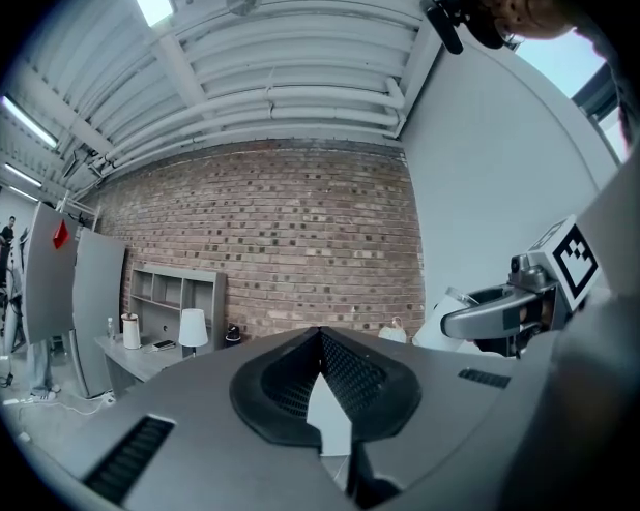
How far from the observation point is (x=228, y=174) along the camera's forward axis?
43.20 inches

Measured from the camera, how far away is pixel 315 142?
1.185 metres

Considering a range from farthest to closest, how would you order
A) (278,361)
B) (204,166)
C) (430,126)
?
(204,166) > (430,126) > (278,361)

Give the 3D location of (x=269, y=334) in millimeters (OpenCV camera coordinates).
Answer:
(-315, 501, 900)

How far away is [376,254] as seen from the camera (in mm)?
1016

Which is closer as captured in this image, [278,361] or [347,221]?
[278,361]

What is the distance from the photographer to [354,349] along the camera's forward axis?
2.74 inches

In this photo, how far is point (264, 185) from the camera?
108.3 centimetres

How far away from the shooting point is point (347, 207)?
42.19 inches

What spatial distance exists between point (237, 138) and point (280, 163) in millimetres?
588

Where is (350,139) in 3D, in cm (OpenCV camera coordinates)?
(27.8, -105.4, 120.9)

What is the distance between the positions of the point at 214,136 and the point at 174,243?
39.09 inches

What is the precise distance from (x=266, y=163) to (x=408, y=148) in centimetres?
125.9

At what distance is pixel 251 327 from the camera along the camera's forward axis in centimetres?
90.4

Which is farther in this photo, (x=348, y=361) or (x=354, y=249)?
(x=354, y=249)

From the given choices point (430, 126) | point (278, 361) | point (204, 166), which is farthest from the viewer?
point (204, 166)

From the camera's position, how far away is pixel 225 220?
102.2 centimetres

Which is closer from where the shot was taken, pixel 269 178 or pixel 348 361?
pixel 348 361

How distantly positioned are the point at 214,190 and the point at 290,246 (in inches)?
31.61

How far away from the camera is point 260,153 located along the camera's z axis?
1.144 metres

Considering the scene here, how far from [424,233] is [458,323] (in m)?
1.141

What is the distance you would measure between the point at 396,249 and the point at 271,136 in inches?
56.32

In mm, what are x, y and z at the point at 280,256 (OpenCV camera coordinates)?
(-258, 4, 992)
